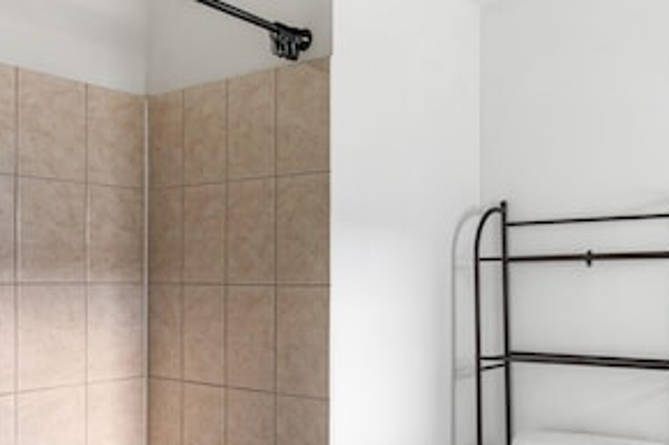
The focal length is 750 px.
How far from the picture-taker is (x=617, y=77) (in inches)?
92.0

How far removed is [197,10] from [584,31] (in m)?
1.22

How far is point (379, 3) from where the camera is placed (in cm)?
222

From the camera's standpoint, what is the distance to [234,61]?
90.0 inches

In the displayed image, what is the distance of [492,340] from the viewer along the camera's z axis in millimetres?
2522

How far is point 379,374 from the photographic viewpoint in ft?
6.94

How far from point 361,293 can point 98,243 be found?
83 cm

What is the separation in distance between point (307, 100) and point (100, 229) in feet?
2.56

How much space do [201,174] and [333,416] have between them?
843 mm

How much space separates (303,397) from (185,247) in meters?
0.64

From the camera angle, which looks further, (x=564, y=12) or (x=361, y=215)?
(x=564, y=12)

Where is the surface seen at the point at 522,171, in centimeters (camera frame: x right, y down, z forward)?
(65, -17, 252)

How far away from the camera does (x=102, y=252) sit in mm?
2358

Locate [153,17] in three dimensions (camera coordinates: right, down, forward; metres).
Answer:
(-0.56, -0.64, 2.56)

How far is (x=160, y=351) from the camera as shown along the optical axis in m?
2.39

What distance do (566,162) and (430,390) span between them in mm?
871

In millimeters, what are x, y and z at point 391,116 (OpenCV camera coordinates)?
(175, -304, 2231)

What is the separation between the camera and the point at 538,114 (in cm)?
250

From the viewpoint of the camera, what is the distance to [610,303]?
2278mm
